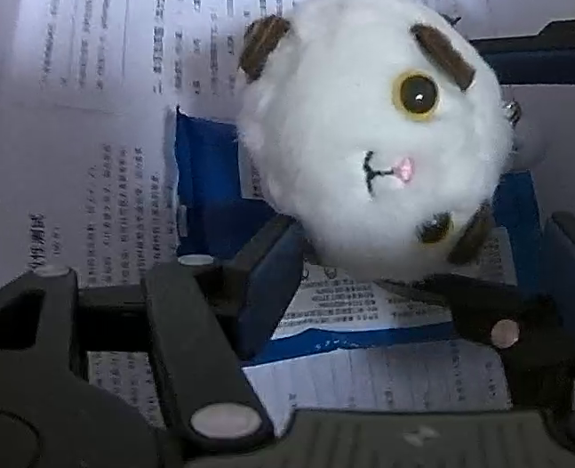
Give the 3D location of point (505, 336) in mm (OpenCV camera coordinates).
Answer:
(52, 27, 157)

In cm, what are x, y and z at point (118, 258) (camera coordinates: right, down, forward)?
(-5.4, 0.9, 20.8)

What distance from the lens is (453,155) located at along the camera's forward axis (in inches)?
5.56

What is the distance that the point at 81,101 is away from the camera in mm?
217

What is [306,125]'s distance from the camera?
0.139 m

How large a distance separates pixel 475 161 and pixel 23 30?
16.3 centimetres

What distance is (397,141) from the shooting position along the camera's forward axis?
13.8cm

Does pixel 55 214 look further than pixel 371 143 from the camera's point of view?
Yes

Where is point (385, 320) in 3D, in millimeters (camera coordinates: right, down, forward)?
(30, 28, 210)

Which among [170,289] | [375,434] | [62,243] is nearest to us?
[375,434]

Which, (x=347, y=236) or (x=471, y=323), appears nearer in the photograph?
(x=347, y=236)

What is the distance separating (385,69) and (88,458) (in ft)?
0.339

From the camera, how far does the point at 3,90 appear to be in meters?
0.203

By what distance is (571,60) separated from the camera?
0.565 feet

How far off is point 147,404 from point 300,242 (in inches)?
3.50

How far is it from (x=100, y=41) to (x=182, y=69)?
0.032 m

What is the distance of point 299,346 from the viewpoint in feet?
0.677

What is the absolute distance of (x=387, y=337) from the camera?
0.214 m

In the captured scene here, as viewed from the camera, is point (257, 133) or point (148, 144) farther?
point (148, 144)

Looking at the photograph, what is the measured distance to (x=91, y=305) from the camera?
103mm

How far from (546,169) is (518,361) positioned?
11.0cm

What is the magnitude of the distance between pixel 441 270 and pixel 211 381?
0.091 metres

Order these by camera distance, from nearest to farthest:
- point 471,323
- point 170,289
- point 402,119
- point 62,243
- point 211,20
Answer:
point 170,289, point 402,119, point 471,323, point 62,243, point 211,20
